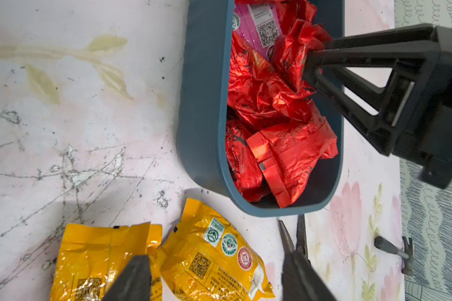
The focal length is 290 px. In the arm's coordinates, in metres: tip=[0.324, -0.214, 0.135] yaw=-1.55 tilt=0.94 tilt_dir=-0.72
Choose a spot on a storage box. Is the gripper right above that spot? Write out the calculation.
Storage box: pixel (201, 89)
Where the gripper would land: (91, 218)
Error right in the picture ≈ 0.053 m
Error up in the picture ≈ 0.079 m
Picture right, in the arm's axes = (cos(yaw), sin(yaw)) = (cos(-1.55), sin(-1.55)) = (0.021, -1.000)
Picture up, in the arm's axes = (-sin(yaw), cos(yaw)) = (1.000, 0.021)
Move = error right * picture right + error up * picture up = 0.053 * (0.021, -1.000) + 0.079 * (1.000, 0.021) = (0.080, -0.051) m
New position = tip + move = (0.324, -0.214) + (0.080, -0.051) = (0.404, -0.265) m
Length of the move = sqrt(0.080^2 + (-0.051)^2) = 0.095 m
Lined up (within 0.02 m)? 0.095 >= 0.02, so no
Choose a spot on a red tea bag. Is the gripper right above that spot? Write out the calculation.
Red tea bag: pixel (293, 53)
Where the gripper would land: (91, 218)
Error right in the picture ≈ 0.110 m
Error up in the picture ≈ 0.107 m
Picture right, in the arm's axes = (cos(yaw), sin(yaw)) = (cos(-1.55), sin(-1.55)) = (0.021, -1.000)
Picture up, in the arm's axes = (-sin(yaw), cos(yaw)) = (1.000, 0.021)
Move = error right * picture right + error up * picture up = 0.110 * (0.021, -1.000) + 0.107 * (1.000, 0.021) = (0.109, -0.108) m
New position = tip + move = (0.324, -0.214) + (0.109, -0.108) = (0.433, -0.322) m
Length of the move = sqrt(0.109^2 + (-0.108)^2) = 0.153 m
Lined up (within 0.02 m)? 0.153 >= 0.02, so no
